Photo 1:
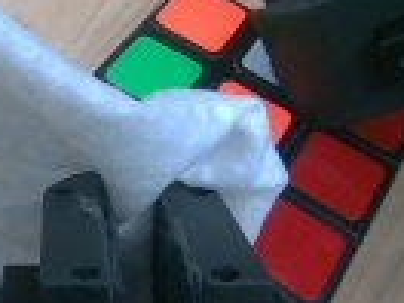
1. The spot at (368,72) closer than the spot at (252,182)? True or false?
False.
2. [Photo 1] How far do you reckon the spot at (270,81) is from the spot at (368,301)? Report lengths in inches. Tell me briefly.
Approximately 2.9 inches.
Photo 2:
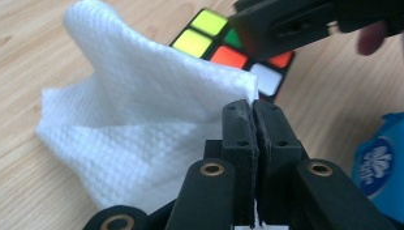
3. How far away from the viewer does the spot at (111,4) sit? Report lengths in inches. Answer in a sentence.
I'd say 8.9 inches.
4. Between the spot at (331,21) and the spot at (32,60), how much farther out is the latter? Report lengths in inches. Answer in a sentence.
That's about 3.1 inches.
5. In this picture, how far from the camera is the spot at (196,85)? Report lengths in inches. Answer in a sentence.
That's 3.8 inches.
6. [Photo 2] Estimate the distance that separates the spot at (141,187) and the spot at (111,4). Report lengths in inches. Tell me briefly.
Roughly 6.6 inches.
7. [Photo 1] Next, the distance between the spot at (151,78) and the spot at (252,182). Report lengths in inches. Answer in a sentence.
The distance is about 1.8 inches.
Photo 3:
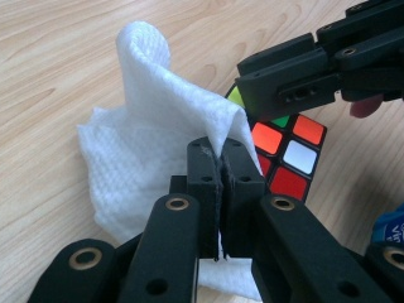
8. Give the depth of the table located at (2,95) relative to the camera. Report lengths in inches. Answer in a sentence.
It's 7.2 inches away.
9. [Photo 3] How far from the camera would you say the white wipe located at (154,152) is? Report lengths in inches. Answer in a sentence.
It's roughly 4.1 inches from the lens.
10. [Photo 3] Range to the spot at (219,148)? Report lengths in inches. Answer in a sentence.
It's roughly 3.2 inches from the lens.
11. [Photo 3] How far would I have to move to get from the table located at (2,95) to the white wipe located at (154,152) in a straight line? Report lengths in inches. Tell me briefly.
Estimated: 5.9 inches.
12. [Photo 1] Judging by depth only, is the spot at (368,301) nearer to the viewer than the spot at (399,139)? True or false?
False.
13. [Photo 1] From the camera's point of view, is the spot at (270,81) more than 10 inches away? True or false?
False.
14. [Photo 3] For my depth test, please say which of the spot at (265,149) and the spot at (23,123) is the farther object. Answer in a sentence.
The spot at (23,123) is further away.
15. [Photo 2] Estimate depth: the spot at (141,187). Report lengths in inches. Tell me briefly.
Depth: 4.3 inches.
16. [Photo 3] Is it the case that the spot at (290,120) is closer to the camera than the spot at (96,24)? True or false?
True.
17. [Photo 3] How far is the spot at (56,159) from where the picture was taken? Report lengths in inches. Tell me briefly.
Maybe 6.6 inches.
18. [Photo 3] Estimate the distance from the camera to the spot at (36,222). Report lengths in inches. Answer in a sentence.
It's 5.7 inches away.
